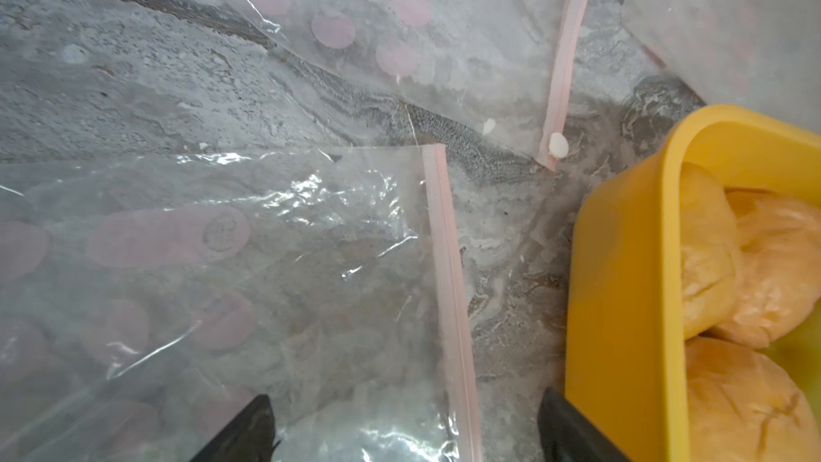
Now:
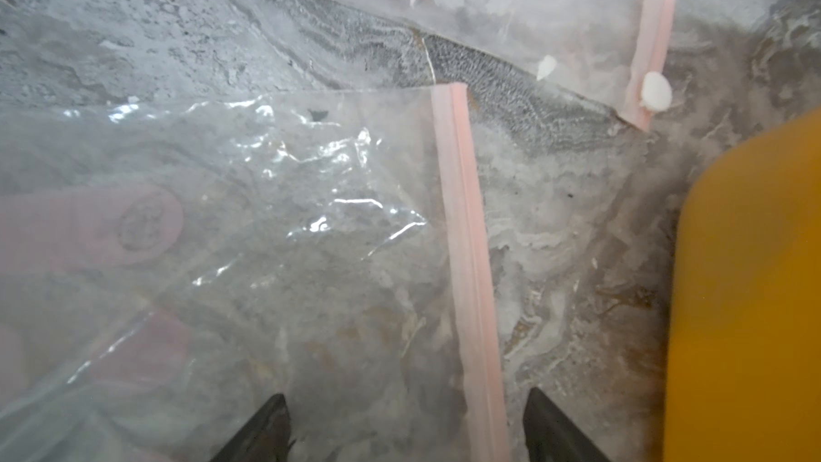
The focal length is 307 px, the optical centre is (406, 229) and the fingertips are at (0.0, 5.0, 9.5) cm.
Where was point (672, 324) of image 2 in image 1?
[569, 299]
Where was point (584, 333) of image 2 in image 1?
[516, 305]
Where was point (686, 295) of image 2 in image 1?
[575, 276]
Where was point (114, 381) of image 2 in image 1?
[201, 342]
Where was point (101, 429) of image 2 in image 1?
[192, 376]
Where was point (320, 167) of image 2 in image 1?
[345, 197]
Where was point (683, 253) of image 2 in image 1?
[574, 250]
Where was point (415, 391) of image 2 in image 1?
[405, 345]
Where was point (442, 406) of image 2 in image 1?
[424, 354]
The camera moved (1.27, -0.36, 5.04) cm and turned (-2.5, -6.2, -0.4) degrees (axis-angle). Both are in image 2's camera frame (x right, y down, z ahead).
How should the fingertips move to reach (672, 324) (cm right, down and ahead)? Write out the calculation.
Match in image 1: (569, 299)
Lens distortion: small
Without the rotation = (569, 299) rotated by (2.5, 6.2, 0.4) degrees = (612, 291)
Shift in x = 612 − 672 = -60 px
Pixels from centre = 612 − 406 = 206 px
Depth = (focal length × move right − pixels from centre × move ahead) ÷ shift = (307 × 1.27 − 206 × 5.04) ÷ (-60) = (389.89 − 1038.24) ÷ (-60) = -648.35 ÷ (-60) = 10.8 cm
Right of the camera ≈ 9.4 cm
Down from the camera ≈ 3.1 cm
Offset = (right, down, depth) − fingertips = (9.4, 3.1, 10.8) − (0.0, 5.0, 9.5) = (9.4, -1.9, 1.3) cm
Between the fingers? no
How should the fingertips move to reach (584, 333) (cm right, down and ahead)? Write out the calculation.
Match in image 1: (516, 305)
Lens distortion: small
Without the rotation = (516, 305) rotated by (2.5, 6.2, 0.4) degrees = (553, 295)
Shift in y = 295 − 333 = -38 px
Pixels from centre = 295 − 229 = 66 px
Depth = (focal length × move down − pixels from centre × move ahead) ÷ shift = (307 × (-0.36) − 66 × 5.04) ÷ (-38) = (-110.52 − 332.64) ÷ (-38) = -443.16 ÷ (-38) = 11.7 cm
Right of the camera ≈ 6.8 cm
Down from the camera ≈ 3.7 cm
Offset = (right, down, depth) − fingertips = (6.8, 3.7, 11.7) − (0.0, 5.0, 9.5) = (6.8, -1.3, 2.2) cm
Between the fingers? no
